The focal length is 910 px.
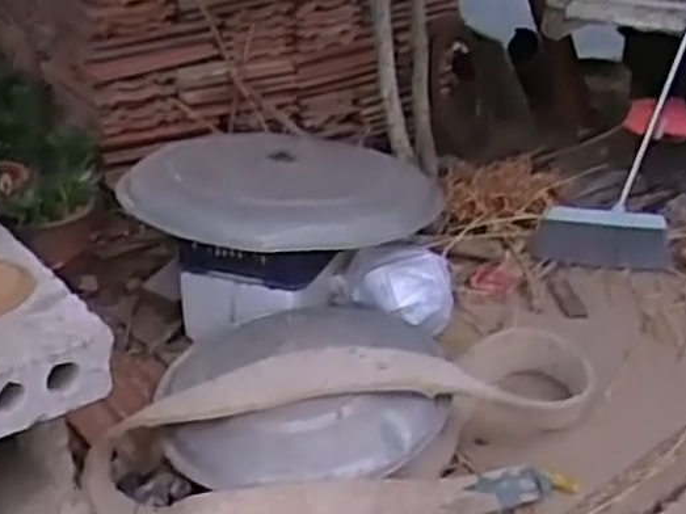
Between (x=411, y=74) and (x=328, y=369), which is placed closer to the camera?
(x=328, y=369)

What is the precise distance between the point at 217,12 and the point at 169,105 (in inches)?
10.73

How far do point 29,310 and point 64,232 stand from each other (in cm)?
120.9

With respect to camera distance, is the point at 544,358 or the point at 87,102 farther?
the point at 87,102

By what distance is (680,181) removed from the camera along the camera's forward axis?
2337mm

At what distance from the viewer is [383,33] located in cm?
234.5

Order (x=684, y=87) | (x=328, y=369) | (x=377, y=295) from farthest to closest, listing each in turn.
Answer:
(x=684, y=87) → (x=377, y=295) → (x=328, y=369)

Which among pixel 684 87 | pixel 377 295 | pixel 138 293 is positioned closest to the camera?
pixel 377 295

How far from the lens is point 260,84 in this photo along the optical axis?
8.204 ft

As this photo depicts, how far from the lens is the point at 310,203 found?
1544 millimetres

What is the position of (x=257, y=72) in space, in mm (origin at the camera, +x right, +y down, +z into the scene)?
(-236, -510, 2506)

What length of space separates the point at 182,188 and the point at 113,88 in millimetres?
746

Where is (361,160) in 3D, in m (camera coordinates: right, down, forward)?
(0.037, -0.193, 1.820)

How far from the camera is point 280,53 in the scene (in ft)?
8.426

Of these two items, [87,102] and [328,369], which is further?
[87,102]

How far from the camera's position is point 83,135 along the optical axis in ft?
7.456

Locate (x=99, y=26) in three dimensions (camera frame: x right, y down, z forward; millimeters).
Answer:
(-584, -552, 2157)

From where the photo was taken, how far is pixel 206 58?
7.826ft

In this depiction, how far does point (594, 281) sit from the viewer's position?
6.970 feet

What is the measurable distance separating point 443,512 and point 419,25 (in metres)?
1.708

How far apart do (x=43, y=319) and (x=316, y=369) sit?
49.2cm

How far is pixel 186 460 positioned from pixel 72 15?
1.356 meters

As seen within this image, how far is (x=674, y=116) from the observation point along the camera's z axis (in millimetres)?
2266
